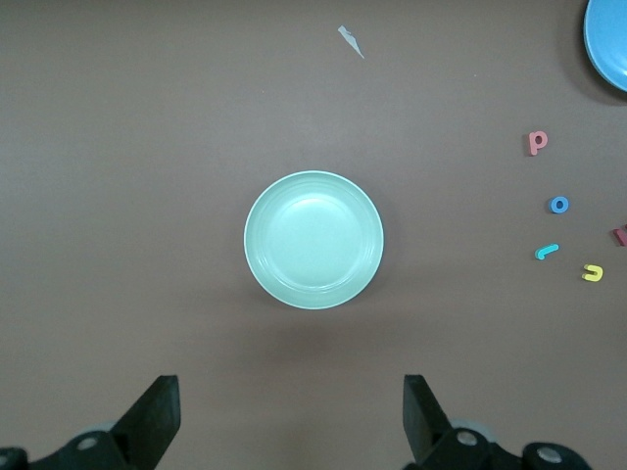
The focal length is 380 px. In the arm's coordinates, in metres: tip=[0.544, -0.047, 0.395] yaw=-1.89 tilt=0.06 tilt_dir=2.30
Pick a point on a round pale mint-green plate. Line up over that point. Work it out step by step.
Round pale mint-green plate: at (314, 229)
Spot straight below the gripper: (317, 244)
Gap right in the image ≈ -0.003 m
Gap up in the image ≈ 0.022 m
Image right, in the arm's axes = (cos(yaw), sin(yaw)) = (cos(-1.89), sin(-1.89)) = (-0.314, -0.949)
Image up, in the arm's axes = (-sin(yaw), cos(yaw)) = (0.949, -0.314)
Move = gap right × image right + gap up × image up = -0.003 × (-0.314, -0.949) + 0.022 × (0.949, -0.314) = (0.022, -0.004) m
Target = tip + move = (0.544, -0.047) + (0.022, -0.004) = (0.566, -0.051) m
Length of the move = √(0.022² + (-0.004)²) = 0.022 m
Lined up to begin with (within 0.02 m)? 0.022 ≥ 0.02, so no
